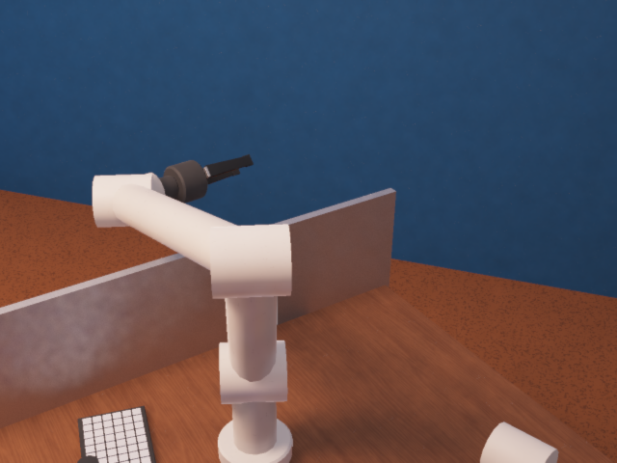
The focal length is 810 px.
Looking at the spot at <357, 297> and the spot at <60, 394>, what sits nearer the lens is the spot at <60, 394>.
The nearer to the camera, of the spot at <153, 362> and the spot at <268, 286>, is the spot at <268, 286>.
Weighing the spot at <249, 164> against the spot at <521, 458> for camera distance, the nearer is the spot at <521, 458>.
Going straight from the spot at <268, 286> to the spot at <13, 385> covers 0.66m.
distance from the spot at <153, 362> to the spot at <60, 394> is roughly 0.20m
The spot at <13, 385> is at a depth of 1.52m.
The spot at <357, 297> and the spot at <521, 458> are 0.96m apart.
